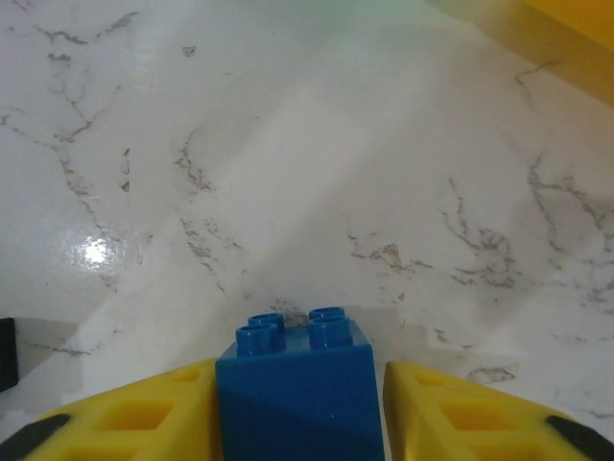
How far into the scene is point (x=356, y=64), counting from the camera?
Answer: 11.1 centimetres
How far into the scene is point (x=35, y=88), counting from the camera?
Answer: 11.2 centimetres
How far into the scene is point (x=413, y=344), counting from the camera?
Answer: 10.5 centimetres
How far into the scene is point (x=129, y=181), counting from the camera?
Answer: 11.0 centimetres
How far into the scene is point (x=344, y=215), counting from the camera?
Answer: 10.8 centimetres
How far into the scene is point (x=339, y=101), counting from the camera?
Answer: 11.0 centimetres
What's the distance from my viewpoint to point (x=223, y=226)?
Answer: 10.8 centimetres
